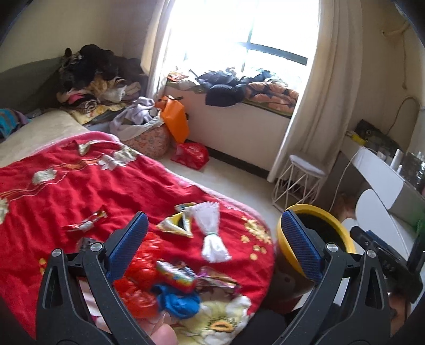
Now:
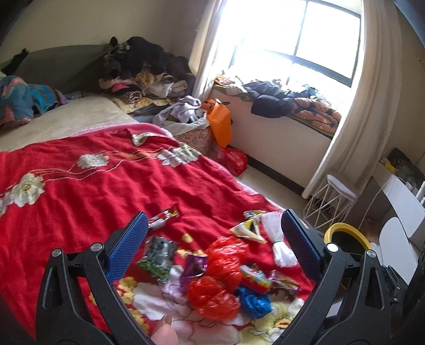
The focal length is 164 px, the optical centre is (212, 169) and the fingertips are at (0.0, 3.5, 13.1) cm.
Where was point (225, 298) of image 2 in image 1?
[134, 295]
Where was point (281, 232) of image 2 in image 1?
[214, 223]
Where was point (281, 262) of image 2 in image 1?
[209, 257]
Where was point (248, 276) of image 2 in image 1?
[166, 273]
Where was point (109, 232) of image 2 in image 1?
[53, 237]
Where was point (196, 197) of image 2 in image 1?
[127, 196]
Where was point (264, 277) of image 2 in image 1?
[190, 274]
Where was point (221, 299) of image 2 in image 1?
[130, 295]
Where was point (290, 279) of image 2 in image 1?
[224, 276]
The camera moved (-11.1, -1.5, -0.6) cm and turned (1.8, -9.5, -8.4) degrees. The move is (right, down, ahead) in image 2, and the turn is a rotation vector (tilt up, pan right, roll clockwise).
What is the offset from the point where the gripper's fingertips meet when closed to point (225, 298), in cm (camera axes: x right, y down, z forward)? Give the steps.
Match in image 1: (134, 295)
Lens distortion: too large to triangulate
Estimated depth ≈ 15.8 cm
Right of the camera ≈ 1.6 cm
Down from the camera ≈ 16.4 cm
From the fingertips = (right, down, depth) − fingertips = (1.6, 16.4, 15.8) − (0.0, 3.5, 13.1) = (1.6, 12.9, 2.7) cm
Between the fingers? no
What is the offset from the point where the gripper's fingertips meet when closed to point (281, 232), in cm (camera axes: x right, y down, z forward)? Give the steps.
Match in image 1: (214, 223)
Lens distortion: too large to triangulate
Estimated depth ≈ 31.2 cm
Right of the camera ≈ 14.8 cm
Down from the camera ≈ 13.6 cm
From the fingertips = (right, down, depth) − fingertips = (14.8, 13.6, 31.2) − (0.0, 3.5, 13.1) = (14.8, 10.1, 18.1) cm
Between the fingers? no
